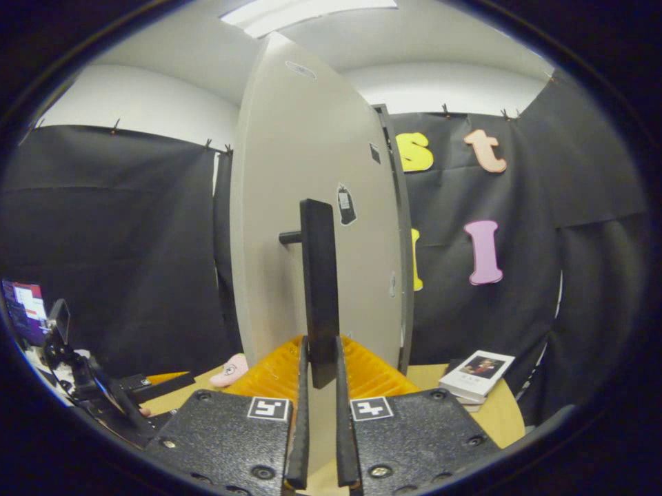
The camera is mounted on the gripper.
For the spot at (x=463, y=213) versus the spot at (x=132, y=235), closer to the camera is the spot at (x=132, y=235).
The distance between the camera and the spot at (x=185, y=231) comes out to 65.9 cm.
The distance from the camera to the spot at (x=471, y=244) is 64.7 cm.
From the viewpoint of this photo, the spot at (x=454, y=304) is 65.6 cm away.
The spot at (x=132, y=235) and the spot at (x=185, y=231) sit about 20.6 cm from each other.
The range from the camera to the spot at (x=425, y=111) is 70.2 cm.
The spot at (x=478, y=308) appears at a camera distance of 61.9 cm.
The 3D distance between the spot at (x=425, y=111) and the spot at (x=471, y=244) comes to 64.4 cm.
